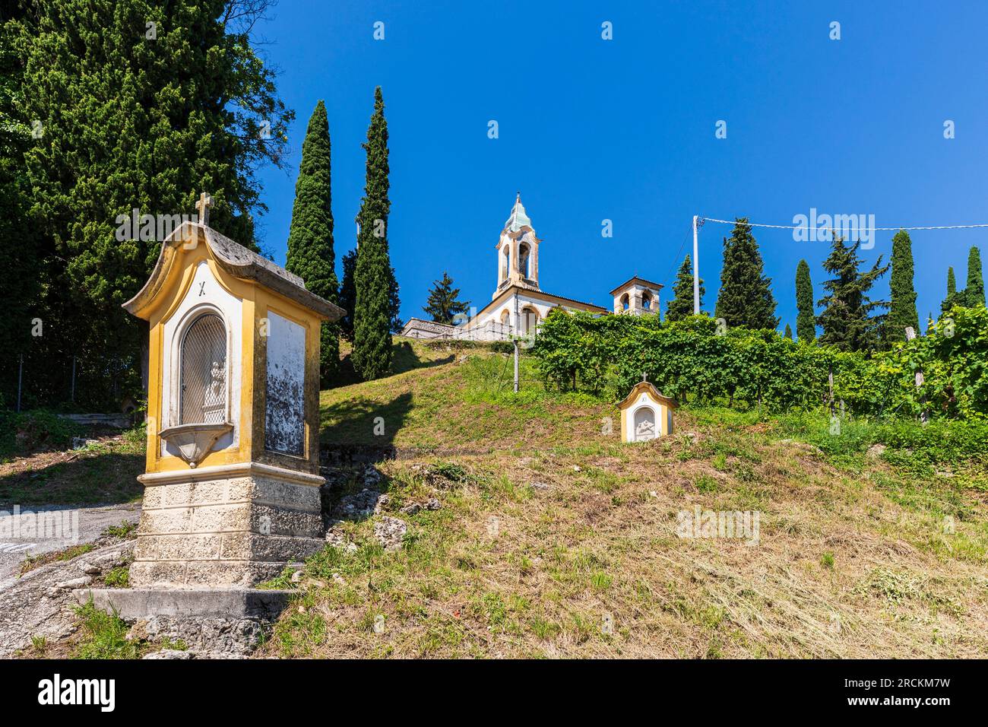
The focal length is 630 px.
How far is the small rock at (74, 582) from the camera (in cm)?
642.0
